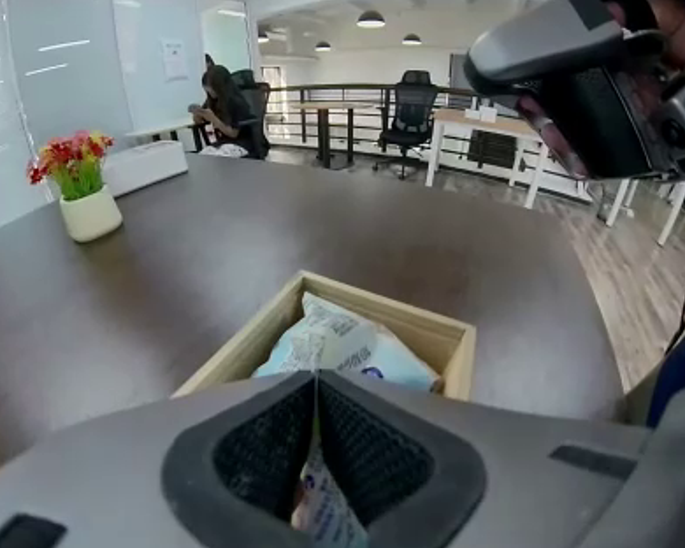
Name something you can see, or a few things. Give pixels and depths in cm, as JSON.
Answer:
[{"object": "packet", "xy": [352, 343], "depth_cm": 13.9}]

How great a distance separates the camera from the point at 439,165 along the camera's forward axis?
3207mm

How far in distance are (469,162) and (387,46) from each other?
245.4 centimetres

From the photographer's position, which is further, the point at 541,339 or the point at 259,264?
the point at 259,264

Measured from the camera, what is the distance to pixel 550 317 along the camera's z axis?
25.7 centimetres

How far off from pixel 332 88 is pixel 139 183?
3.876 meters

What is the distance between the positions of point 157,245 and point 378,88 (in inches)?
147.34

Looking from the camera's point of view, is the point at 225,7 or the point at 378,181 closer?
the point at 378,181

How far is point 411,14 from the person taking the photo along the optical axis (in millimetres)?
2978

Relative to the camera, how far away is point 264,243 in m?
0.356

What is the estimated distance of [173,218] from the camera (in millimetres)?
414

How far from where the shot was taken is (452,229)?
0.403 m

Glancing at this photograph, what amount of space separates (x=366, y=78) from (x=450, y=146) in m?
2.096

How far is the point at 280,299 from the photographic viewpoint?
0.162 meters

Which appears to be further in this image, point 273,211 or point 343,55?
point 343,55

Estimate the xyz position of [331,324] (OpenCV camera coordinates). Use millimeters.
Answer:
(-6, 27, 142)

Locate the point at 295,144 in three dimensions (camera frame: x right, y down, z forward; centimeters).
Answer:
(-71.7, -204.7, 384.2)

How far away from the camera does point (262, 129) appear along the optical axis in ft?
6.271
